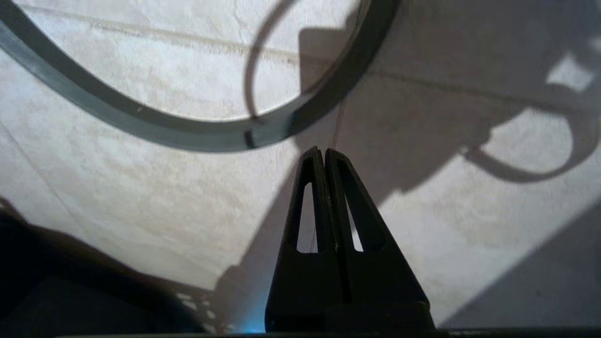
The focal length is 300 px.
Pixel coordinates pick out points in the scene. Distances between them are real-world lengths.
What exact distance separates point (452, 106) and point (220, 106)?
0.478 ft

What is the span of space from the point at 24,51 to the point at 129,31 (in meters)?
0.084

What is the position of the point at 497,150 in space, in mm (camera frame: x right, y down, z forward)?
(123, -11, 188)

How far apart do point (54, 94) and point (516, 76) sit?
0.312 meters

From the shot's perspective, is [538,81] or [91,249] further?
[91,249]

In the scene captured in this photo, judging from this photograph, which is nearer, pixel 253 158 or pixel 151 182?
pixel 253 158

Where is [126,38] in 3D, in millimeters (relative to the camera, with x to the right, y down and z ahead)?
(-107, -79, 184)

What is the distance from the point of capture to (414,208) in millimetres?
241

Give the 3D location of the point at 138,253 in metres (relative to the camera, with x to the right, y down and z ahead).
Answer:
(-0.226, 0.120, 0.417)

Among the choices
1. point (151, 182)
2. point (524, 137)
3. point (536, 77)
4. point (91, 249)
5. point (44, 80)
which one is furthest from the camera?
point (91, 249)

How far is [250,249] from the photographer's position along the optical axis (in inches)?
13.47

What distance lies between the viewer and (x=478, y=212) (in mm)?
231

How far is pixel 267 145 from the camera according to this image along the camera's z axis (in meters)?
0.218

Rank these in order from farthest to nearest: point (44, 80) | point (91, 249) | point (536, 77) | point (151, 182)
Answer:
point (91, 249) → point (151, 182) → point (44, 80) → point (536, 77)

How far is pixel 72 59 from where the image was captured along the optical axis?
0.204 m

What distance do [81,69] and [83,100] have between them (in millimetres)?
24

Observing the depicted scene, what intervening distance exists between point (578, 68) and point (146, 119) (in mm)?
262

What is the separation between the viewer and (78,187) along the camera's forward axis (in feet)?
1.067

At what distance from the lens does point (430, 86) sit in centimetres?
16.7

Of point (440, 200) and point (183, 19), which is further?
point (440, 200)

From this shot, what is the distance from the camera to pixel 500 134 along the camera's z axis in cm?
17.9

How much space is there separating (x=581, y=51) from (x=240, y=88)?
17.8 centimetres

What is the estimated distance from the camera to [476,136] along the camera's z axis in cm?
18.4
